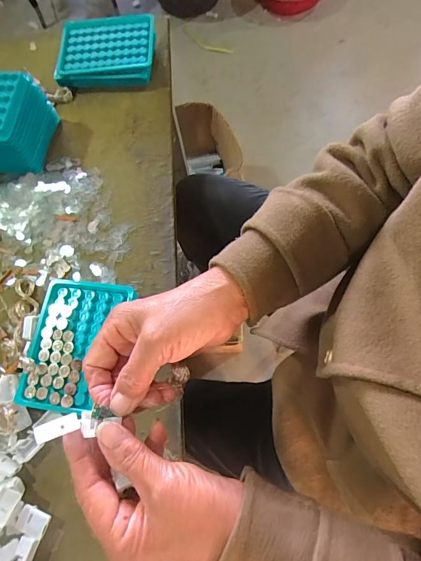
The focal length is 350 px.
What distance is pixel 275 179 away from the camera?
1.254 metres

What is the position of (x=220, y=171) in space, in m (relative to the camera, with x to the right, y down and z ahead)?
(0.032, -0.352, 1.137)

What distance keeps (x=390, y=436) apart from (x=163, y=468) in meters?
0.139

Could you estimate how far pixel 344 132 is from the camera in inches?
51.41

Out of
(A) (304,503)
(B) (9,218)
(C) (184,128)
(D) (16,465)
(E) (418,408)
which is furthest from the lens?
(C) (184,128)

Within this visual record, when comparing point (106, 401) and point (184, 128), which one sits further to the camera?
point (184, 128)

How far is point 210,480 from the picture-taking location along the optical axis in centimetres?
22.8

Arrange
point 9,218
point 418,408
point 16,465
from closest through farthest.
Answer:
point 418,408 < point 16,465 < point 9,218

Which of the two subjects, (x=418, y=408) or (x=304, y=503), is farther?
(x=304, y=503)

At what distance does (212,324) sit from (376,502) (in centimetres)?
23.0

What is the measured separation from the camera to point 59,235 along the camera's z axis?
0.413 metres

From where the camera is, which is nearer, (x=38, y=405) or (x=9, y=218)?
(x=38, y=405)

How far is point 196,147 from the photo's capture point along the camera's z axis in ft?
3.715

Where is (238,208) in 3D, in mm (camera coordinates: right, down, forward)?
(39, -98, 485)

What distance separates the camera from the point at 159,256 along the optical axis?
0.400 m

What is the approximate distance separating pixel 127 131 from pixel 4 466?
399 mm

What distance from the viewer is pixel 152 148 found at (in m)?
0.451

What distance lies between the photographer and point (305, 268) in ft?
0.938

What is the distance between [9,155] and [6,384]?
0.258 metres

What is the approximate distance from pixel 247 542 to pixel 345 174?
27.1 cm

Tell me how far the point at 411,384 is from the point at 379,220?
0.447ft

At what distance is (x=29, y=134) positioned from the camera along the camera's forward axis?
414 millimetres

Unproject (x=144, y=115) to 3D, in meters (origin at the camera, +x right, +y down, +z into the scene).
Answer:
(-0.088, -0.220, 0.471)
